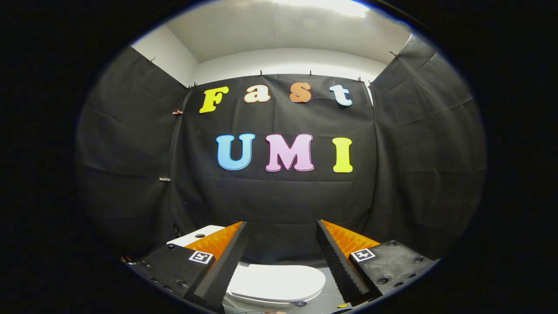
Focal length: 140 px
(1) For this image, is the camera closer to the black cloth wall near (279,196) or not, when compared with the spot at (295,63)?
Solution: Yes.
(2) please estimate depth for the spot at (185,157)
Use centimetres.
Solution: Roughly 106.3 centimetres.
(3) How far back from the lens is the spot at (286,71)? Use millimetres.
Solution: Roughly 1383 millimetres.
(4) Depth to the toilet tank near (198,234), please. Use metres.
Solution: Roughly 0.509 metres.
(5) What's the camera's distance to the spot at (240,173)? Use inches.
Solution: Roughly 39.7 inches.
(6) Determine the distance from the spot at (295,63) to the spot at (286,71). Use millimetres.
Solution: Roughly 298 millimetres.
